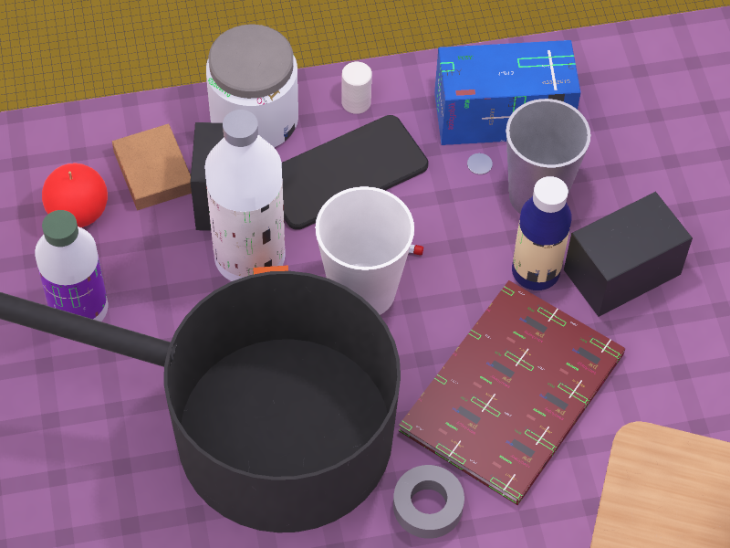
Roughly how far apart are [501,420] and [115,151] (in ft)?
1.53

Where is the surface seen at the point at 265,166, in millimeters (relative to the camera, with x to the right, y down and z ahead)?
(-87, -93, 1553)

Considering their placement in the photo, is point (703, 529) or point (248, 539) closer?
point (703, 529)

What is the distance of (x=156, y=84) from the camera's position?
285.0 centimetres

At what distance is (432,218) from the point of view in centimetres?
172.7

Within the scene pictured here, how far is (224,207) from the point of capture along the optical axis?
62.17 inches

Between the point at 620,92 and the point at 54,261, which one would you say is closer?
the point at 54,261

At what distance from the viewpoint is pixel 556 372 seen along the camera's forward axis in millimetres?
1627

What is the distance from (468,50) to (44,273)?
0.47m

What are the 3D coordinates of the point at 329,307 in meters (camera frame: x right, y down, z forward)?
(-0.031, 0.030, 1.587)

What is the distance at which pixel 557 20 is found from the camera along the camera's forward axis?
2.93m

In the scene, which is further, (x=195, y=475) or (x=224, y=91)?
(x=224, y=91)

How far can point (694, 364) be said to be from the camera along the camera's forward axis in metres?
1.65

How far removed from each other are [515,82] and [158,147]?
0.35 meters

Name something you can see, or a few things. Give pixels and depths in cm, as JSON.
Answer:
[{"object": "pot", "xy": [266, 394], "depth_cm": 162.0}, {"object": "bottle", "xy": [245, 199], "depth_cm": 156.1}]

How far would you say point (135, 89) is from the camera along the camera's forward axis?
2.84 metres

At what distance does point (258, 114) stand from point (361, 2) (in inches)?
50.29

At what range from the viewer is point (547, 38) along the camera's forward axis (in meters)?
1.84
